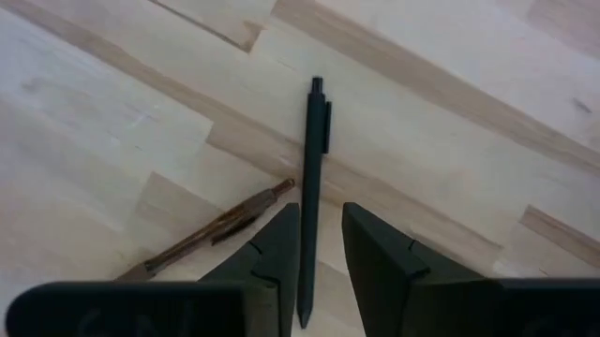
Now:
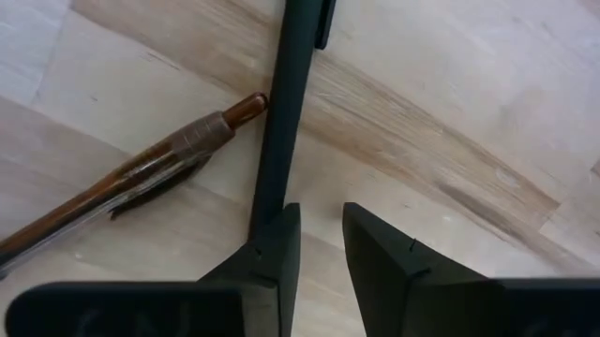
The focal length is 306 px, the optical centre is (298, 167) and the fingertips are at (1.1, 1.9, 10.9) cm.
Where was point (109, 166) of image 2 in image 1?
[213, 216]
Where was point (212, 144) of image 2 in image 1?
[265, 205]
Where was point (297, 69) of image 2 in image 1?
[314, 166]
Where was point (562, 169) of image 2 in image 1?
[495, 221]
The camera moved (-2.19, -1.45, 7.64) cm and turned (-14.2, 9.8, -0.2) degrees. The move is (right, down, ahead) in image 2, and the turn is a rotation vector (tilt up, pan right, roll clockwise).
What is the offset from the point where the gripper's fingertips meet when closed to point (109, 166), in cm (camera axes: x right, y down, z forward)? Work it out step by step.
Match in image 1: (213, 216)
Lens distortion: small
Corrected for the turn = (213, 216) rotated by (14.2, -9.8, 0.2) degrees = (154, 140)
Shift in x = 154 − 109 = 45 px
Pixels from centre = 154 − 298 = -144 px
Depth = (focal length × move right − pixels from centre × move ahead) / shift = (306 × (-2.19) − (-144) × 7.64) / 45 = (-670.14 − (-1100.16)) / 45 = 430.02 / 45 = 9.6 cm
Right of the camera = (x − centre x) × depth / focal length = (109 − 298) × 9.6 / 306 = -5.9 cm
Down from the camera = (y − centre y) × depth / focal length = (166 − 167) × 9.6 / 306 = 0.0 cm
From the fingertips = (right, down, depth) − fingertips = (-5.9, 0.0, 9.6) − (1.1, 1.9, 10.9) = (-7.0, -1.9, -1.3) cm
Between the fingers? no
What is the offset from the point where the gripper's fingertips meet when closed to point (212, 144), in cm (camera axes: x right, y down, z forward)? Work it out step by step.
Match in image 1: (265, 205)
Lens distortion: small
Corrected for the turn = (265, 205) rotated by (14.2, -9.8, 0.2) degrees = (210, 128)
Shift in y = 128 − 144 = -16 px
Pixels from centre = 128 − 167 = -39 px
Depth = (focal length × move down − pixels from centre × move ahead) / shift = (306 × (-1.45) − (-39) × 7.64) / (-16) = (-443.7 − (-297.96)) / (-16) = -145.74 / (-16) = 9.1 cm
Right of the camera = (x − centre x) × depth / focal length = (212 − 298) × 9.1 / 306 = -2.6 cm
Down from the camera = (y − centre y) × depth / focal length = (144 − 167) × 9.1 / 306 = -0.7 cm
From the fingertips = (right, down, depth) − fingertips = (-2.6, -0.7, 9.1) − (1.1, 1.9, 10.9) = (-3.7, -2.6, -1.8) cm
Between the fingers? no
